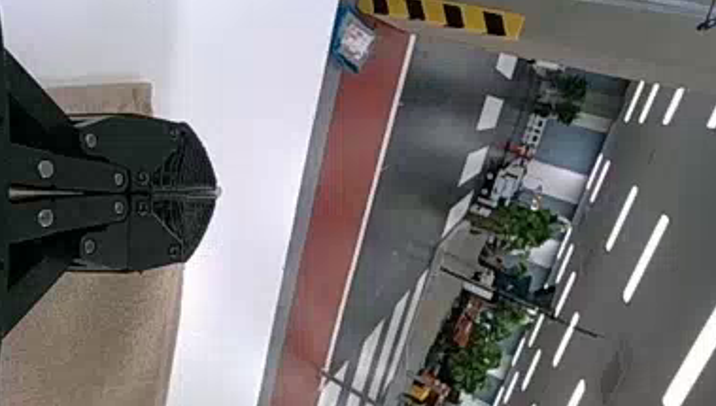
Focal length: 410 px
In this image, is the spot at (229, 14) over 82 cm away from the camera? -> nope
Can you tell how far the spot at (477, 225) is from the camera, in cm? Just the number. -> 849.3
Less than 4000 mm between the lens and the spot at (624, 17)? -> yep
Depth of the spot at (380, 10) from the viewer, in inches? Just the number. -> 78.3
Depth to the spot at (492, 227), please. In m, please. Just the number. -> 8.493
